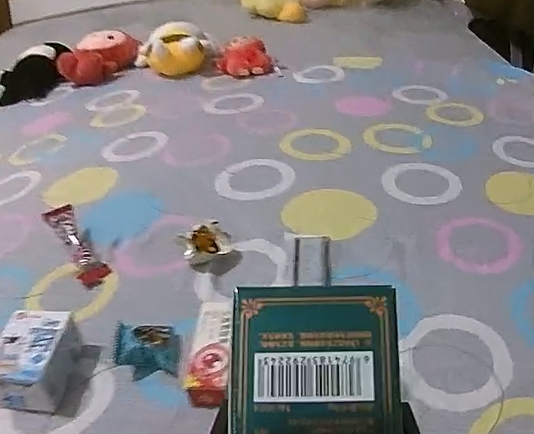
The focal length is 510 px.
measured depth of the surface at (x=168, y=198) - 25.4 inches
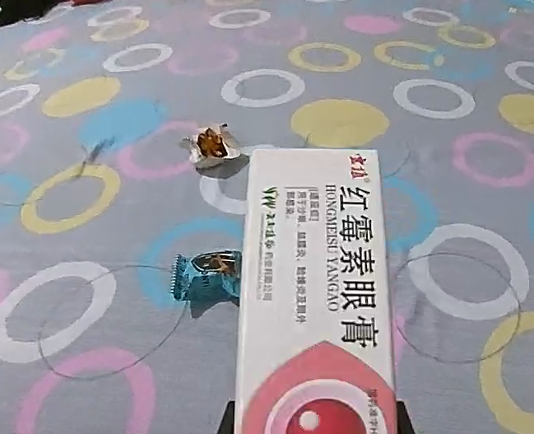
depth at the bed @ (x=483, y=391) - 12.0 inches
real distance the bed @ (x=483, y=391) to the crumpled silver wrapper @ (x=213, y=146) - 13.7 inches
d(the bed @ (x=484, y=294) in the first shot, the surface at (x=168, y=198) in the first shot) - 15.7 inches
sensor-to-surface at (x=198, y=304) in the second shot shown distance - 14.8 inches
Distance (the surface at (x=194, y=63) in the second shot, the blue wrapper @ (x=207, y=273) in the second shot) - 17.3 inches
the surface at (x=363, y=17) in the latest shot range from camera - 33.4 inches
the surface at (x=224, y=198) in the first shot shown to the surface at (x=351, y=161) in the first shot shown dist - 7.4 inches
